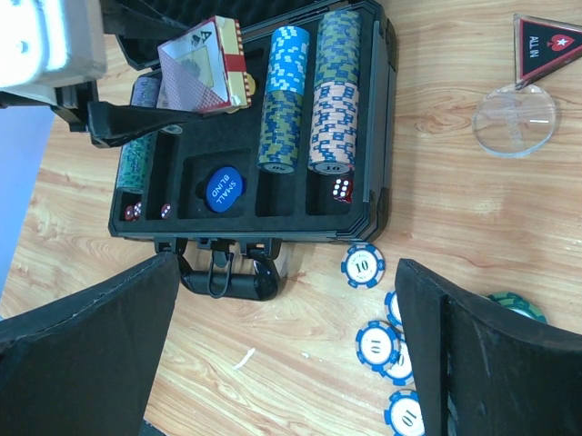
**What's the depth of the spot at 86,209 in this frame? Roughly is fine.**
60 centimetres

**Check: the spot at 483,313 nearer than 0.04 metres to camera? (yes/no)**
No

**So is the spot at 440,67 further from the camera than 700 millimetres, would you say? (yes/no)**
No

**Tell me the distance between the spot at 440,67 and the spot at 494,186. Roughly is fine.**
12 centimetres

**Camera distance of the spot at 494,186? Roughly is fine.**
29 centimetres

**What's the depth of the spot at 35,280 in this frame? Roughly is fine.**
64 centimetres

